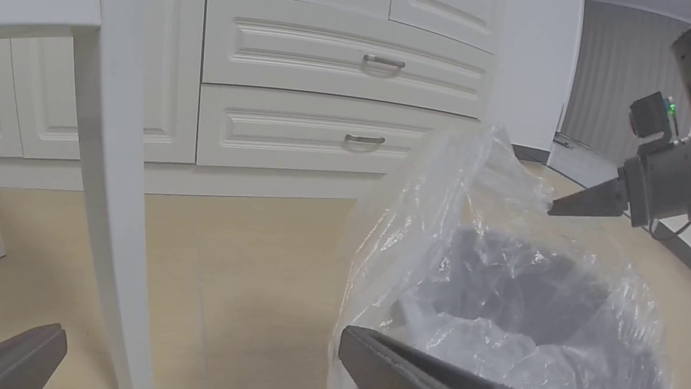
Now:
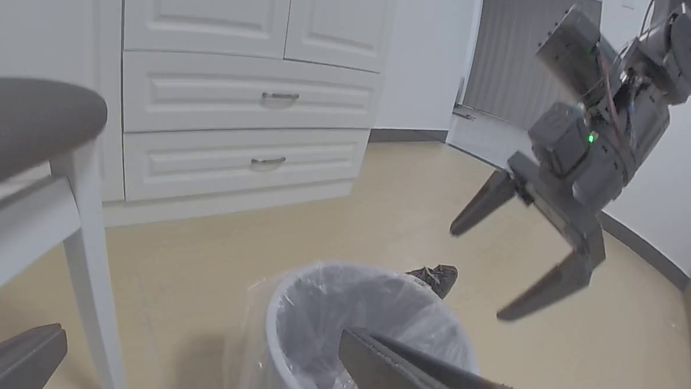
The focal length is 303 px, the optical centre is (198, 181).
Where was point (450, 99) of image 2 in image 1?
[553, 121]
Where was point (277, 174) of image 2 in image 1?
[373, 159]
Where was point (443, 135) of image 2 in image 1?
[544, 156]
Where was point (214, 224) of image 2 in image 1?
[294, 207]
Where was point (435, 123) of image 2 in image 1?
[537, 143]
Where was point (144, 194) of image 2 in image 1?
[218, 160]
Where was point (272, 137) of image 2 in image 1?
[371, 111]
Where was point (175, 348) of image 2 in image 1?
[228, 338]
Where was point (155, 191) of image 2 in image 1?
[231, 158]
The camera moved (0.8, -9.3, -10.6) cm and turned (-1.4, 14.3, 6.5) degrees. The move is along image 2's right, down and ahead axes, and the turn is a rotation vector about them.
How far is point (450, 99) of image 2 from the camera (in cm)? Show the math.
Match in image 1: (553, 121)
Lens distortion: too large to triangulate
Depth ≈ 182.9 cm
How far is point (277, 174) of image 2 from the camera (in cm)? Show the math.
Match in image 1: (373, 159)
Lens distortion: too large to triangulate
Depth ≈ 88.6 cm
